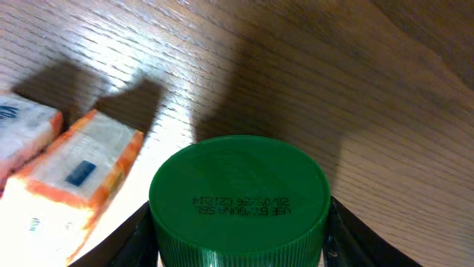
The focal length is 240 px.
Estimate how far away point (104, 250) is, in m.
0.06
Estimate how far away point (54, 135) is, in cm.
10.4
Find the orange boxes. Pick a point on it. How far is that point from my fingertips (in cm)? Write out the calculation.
Where the fingertips would meet: pixel (234, 220), depth: about 9.5 cm
Orange boxes: pixel (84, 167), depth: about 8.3 cm
Ahead = object depth - fingertip depth = 8.3 - 9.5 = -1.2 cm
Right of the fingertips: about -5.2 cm
Down from the fingertips: about -2.3 cm
Straight-line distance = sqrt(ahead^2 + right^2 + down^2) = sqrt((-1.2)^2 + (-5.2)^2 + (-2.3)^2) = 5.8 cm
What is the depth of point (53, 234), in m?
0.08
